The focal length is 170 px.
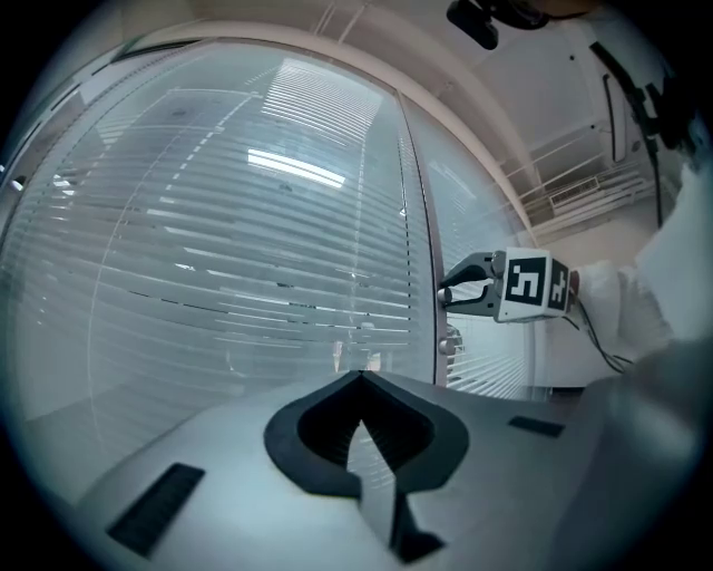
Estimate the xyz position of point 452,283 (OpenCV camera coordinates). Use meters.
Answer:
(0.178, -0.004, 0.291)

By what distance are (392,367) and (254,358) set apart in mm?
201

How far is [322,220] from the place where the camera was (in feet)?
0.837

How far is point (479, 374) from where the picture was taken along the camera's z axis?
368mm

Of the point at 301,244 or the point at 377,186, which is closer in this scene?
the point at 301,244

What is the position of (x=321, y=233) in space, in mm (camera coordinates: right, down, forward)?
(-56, -80, 249)

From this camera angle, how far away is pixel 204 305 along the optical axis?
0.161m

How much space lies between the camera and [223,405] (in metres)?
0.144

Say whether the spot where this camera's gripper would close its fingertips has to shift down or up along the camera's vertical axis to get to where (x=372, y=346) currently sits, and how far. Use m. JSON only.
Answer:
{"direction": "down", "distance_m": 0.038}

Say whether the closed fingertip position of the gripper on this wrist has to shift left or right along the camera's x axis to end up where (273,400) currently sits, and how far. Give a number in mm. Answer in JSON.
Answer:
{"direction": "left", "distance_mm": 111}

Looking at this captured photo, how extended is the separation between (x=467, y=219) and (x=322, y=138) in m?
0.535

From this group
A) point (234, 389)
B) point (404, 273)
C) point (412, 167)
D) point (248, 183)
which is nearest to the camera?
point (234, 389)

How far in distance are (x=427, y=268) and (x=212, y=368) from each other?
38.6 centimetres

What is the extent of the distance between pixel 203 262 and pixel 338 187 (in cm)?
24.7

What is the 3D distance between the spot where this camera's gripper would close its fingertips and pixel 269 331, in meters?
0.143

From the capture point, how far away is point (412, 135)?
47.3cm

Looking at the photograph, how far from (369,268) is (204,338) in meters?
0.251

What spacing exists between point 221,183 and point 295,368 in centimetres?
29.3

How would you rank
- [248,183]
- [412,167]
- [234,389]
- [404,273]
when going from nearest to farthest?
[234,389] < [248,183] < [404,273] < [412,167]

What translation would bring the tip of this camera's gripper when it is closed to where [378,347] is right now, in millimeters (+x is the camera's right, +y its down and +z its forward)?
(24, 42, 139)

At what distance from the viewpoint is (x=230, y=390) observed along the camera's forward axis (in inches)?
6.03

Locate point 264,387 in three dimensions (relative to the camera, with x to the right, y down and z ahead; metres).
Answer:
(-0.114, 0.125, 0.172)

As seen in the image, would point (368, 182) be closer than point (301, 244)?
No

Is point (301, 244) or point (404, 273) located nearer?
point (301, 244)

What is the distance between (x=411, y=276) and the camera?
309 millimetres

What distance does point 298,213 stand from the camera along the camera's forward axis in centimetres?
23.9

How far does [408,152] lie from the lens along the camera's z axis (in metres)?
0.426
